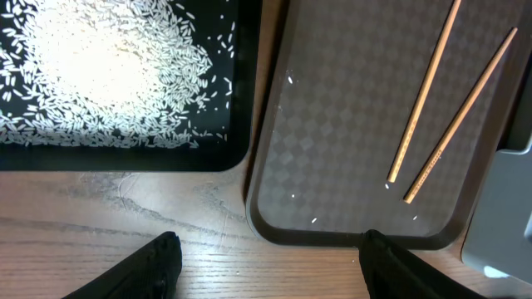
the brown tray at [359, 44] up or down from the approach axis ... up
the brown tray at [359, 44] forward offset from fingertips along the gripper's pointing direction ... 20.4 centimeters
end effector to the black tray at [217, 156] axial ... 13.3 centimeters
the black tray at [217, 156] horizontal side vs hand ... left
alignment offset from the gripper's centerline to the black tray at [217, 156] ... left 4.3 centimeters, down 3.4 centimeters
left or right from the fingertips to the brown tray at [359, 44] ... right
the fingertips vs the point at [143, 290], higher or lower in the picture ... higher
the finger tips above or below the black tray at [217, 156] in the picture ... below
